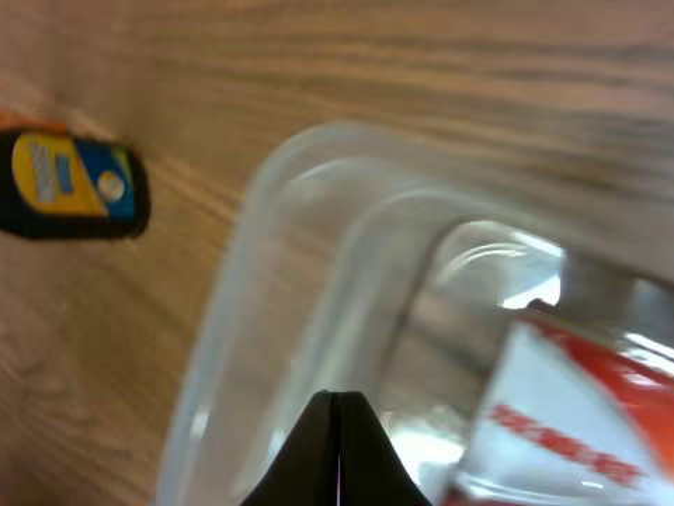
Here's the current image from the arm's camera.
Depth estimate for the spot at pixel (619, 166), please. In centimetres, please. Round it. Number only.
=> 14
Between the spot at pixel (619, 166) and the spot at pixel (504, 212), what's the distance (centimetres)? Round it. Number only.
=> 4
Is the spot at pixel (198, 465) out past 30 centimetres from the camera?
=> no
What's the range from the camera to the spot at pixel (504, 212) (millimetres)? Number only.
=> 157
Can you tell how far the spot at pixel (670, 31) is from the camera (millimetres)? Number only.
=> 133
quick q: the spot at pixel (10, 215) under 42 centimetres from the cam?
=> yes
